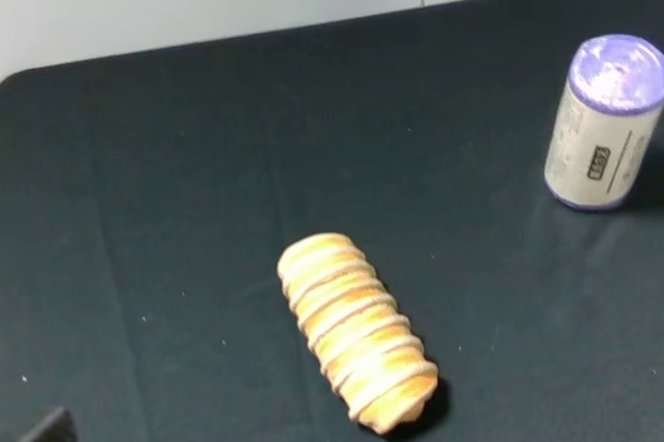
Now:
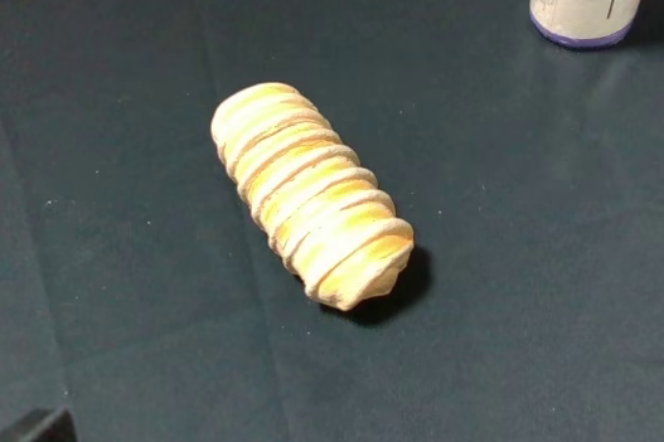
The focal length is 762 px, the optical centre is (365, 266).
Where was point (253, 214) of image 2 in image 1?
[310, 346]
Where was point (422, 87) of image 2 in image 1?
[451, 236]
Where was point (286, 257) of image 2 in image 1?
[335, 386]
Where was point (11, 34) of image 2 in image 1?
[114, 165]
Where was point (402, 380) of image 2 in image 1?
out of view
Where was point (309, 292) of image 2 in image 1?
[352, 416]
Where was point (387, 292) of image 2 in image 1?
[414, 419]
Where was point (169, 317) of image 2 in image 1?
[238, 426]
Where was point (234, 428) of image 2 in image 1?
out of view
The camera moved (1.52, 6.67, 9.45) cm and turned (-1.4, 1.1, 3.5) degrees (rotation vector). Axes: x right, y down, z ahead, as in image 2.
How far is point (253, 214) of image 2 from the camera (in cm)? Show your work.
Same point in image 1: (310, 346)
Lens distortion: small
Corrected for the turn = (310, 346) rotated by (1.4, -1.1, -3.5) degrees = (300, 331)
Shift in y = 331 − 214 = 117 px
Pixels from centre = 331 − 266 = 65 px
Depth = (focal length × move down − pixels from centre × move ahead) / shift = (762 × 6.67 − 65 × 9.45) / 117 = (5082.54 − 614.25) / 117 = 4468.29 / 117 = 38.2 cm
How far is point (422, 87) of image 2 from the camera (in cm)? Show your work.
Same point in image 1: (451, 236)
Lens distortion: small
Corrected for the turn = (451, 236) rotated by (1.4, -1.1, -3.5) degrees = (434, 213)
Shift in y = 213 − 87 = 126 px
Pixels from centre = 213 − 266 = -53 px
Depth = (focal length × move down − pixels from centre × move ahead) / shift = (762 × 6.67 − (-53) × 9.45) / 126 = (5082.54 − (-500.85)) / 126 = 5583.39 / 126 = 44.3 cm
